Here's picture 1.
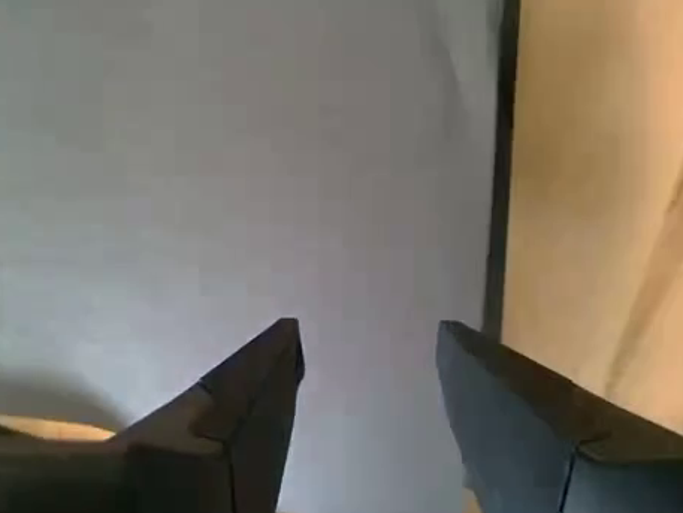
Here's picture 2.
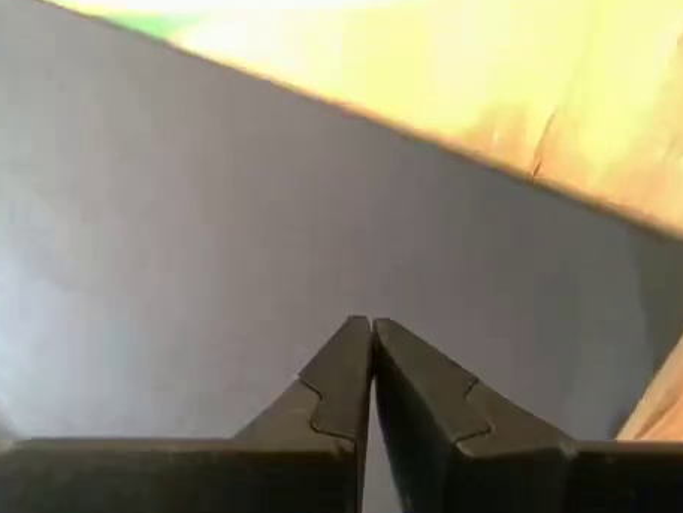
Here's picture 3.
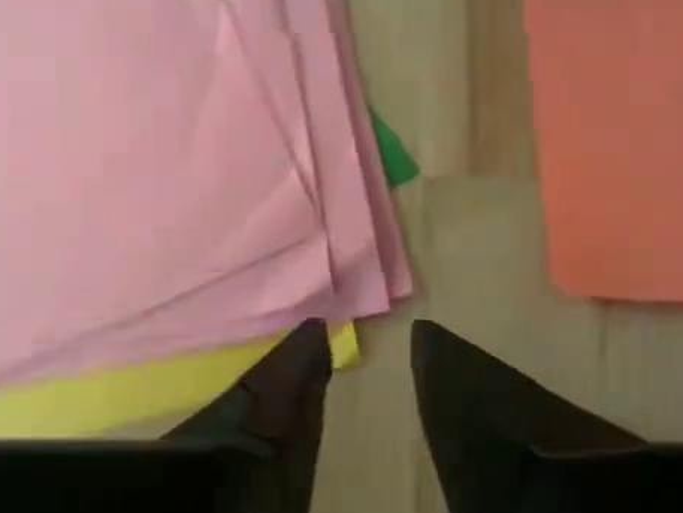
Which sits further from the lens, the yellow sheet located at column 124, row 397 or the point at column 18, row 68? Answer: The point at column 18, row 68.
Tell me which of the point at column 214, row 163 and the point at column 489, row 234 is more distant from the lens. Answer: The point at column 214, row 163.
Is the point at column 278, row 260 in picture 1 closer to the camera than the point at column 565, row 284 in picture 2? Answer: No.
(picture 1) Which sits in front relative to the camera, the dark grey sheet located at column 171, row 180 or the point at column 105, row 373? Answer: The dark grey sheet located at column 171, row 180.
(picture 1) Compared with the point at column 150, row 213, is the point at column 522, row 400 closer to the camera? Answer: Yes.
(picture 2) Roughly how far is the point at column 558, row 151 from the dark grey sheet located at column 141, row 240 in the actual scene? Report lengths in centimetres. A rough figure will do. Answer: 14 centimeters.
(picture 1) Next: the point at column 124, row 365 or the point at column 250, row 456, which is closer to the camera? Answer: The point at column 250, row 456.
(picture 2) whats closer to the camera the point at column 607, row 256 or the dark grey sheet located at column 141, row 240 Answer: The point at column 607, row 256.
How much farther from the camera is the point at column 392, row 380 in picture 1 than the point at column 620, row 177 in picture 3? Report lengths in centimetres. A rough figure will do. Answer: 6 centimeters.
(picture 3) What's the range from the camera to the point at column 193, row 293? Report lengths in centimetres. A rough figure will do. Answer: 15 centimeters.
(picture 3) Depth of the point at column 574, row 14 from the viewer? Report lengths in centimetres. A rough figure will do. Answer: 16 centimeters.
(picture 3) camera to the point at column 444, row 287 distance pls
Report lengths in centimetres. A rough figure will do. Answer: 14 centimeters.
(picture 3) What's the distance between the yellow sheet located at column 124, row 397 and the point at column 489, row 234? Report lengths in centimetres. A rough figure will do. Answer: 12 centimeters.
